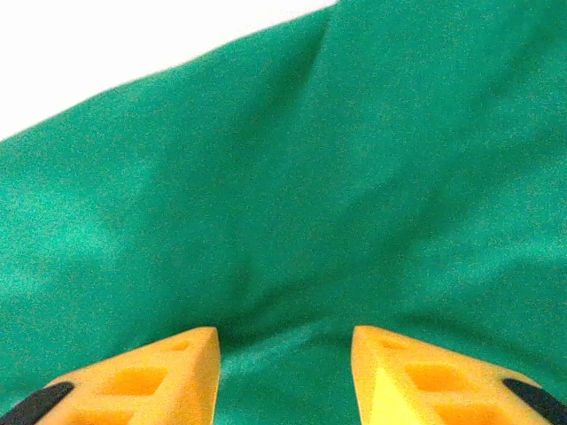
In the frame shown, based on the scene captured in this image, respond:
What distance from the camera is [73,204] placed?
0.114 m

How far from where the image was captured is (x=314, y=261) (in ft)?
0.355

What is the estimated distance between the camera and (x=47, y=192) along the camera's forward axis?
0.375 feet

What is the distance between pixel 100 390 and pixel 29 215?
0.267 ft

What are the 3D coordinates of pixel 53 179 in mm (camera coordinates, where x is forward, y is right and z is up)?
(113, -74, 11)

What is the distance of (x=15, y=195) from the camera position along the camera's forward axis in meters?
0.115

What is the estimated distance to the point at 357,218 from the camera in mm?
103

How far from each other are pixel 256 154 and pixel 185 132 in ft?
0.071

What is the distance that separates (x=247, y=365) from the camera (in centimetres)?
11.8

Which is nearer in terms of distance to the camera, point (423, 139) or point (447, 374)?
point (447, 374)

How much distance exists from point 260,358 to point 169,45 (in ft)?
0.349

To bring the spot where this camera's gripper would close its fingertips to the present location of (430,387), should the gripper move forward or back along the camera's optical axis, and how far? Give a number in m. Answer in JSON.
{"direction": "back", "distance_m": 0.020}

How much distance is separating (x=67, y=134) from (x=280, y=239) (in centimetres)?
7.5

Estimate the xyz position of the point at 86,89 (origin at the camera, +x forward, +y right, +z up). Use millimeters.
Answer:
(116, -65, 42)

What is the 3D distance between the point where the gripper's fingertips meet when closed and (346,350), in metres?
0.032

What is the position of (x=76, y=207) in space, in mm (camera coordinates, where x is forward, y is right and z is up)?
(114, -67, 2)

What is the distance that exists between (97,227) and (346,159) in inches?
3.26

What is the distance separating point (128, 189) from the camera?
109 millimetres

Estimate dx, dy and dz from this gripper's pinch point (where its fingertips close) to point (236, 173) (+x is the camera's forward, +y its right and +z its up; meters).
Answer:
(0.013, -0.015, 0.047)

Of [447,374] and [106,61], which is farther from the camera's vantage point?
[106,61]

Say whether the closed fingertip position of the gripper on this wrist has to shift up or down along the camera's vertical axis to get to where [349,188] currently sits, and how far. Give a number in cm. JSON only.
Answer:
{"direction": "up", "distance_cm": 4.2}

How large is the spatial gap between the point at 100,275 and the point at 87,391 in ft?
0.204

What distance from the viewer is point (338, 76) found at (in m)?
0.096

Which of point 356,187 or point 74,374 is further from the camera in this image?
point 356,187

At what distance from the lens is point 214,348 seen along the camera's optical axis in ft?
0.294
